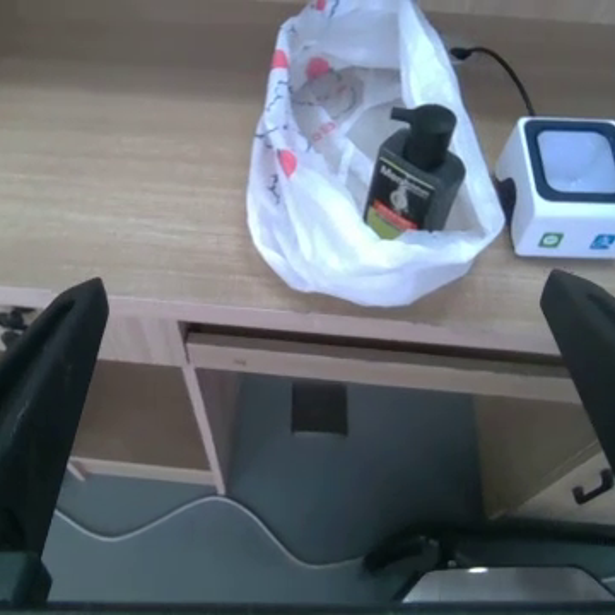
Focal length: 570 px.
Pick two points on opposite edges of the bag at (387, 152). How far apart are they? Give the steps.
Physical size ~ 19.2 cm
Opposite edges: (253, 152), (480, 152)
Apparent size = 480 - 253 = 227 px
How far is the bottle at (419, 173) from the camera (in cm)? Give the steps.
Physical size ~ 6.4 cm
Opposite edges: (376, 161), (458, 185)
Apparent size = sqrt((458 - 376)**2 + (185 - 161)**2) = 85 px
Distance = focal length * physical size / apparent size = 570 * 6.4 / 85 = 42.9 cm
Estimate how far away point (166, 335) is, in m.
0.536
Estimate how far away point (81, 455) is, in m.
0.983
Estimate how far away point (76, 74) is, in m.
0.620
